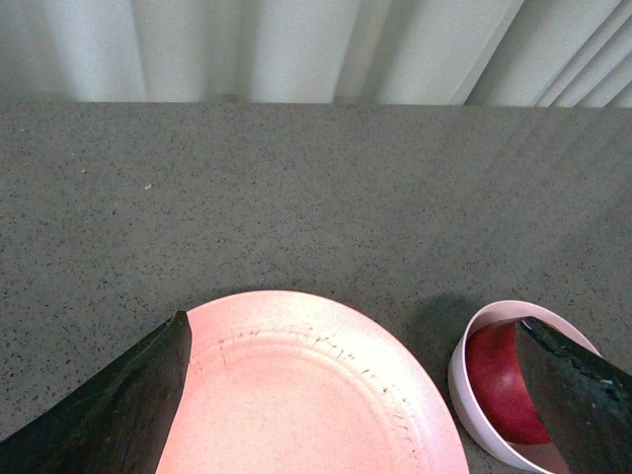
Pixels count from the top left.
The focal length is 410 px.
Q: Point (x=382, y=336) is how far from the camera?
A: Point (x=382, y=336) sits about 283 mm away.
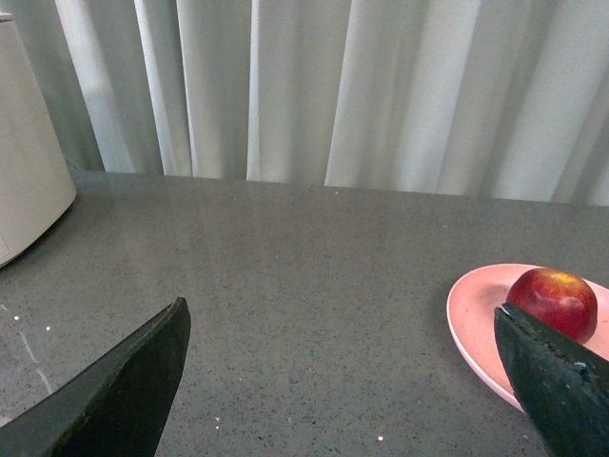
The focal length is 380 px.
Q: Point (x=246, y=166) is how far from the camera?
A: Point (x=246, y=166) sits about 741 mm away.
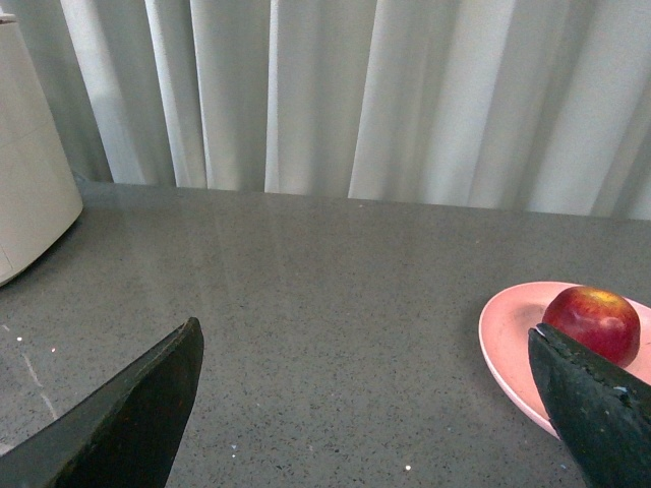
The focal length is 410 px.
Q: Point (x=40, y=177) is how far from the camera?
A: Point (x=40, y=177) sits about 538 mm away.
